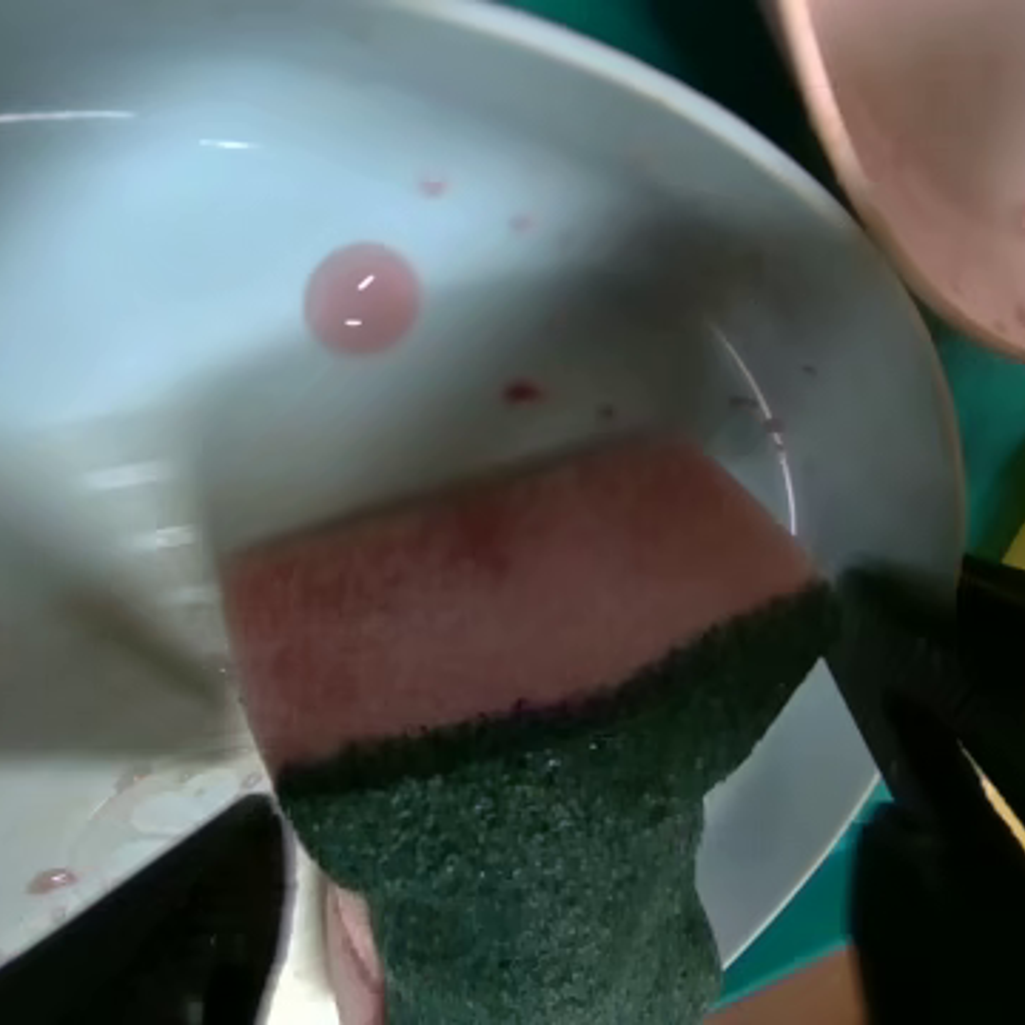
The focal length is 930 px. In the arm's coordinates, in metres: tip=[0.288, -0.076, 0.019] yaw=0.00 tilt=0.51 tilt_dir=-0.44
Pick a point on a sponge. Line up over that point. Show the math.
Sponge: at (531, 644)
Going straight down, the gripper lands at: (559, 842)
Error right in the image ≈ -0.001 m
Error up in the image ≈ 0.027 m
Image right, in the arm's axes = (cos(yaw), sin(yaw)) = (cos(0.00), sin(0.00)) = (1.000, 0.000)
Image up, in the arm's axes = (-sin(yaw), cos(yaw)) = (0.000, 1.000)
Move = error right × image right + error up × image up = -0.001 × (1.000, 0.000) + 0.027 × (0.000, 1.000) = (-0.001, 0.027) m
Target = tip + move = (0.288, -0.076) + (-0.001, 0.027) = (0.287, -0.049) m
Distance to move = √((-0.001)² + 0.027²) = 0.027 m
Lined up already (within 0.02 m)? 0.027 ≥ 0.02, so no
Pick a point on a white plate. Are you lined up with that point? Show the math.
White plate: at (12, 197)
Going straight down, the gripper lands at: (559, 842)
Error right in the image ≈ -0.030 m
Error up in the image ≈ 0.064 m
Image right, in the arm's axes = (cos(yaw), sin(yaw)) = (cos(0.00), sin(0.00)) = (1.000, 0.000)
Image up, in the arm's axes = (-sin(yaw), cos(yaw)) = (0.000, 1.000)
Move = error right × image right + error up × image up = -0.030 × (1.000, 0.000) + 0.064 × (0.000, 1.000) = (-0.030, 0.064) m
Target = tip + move = (0.288, -0.076) + (-0.030, 0.064) = (0.258, -0.012) m
Distance to move = √((-0.030)² + 0.064²) = 0.071 m
Lined up (within 0.02 m)? 0.071 ≥ 0.02, so no
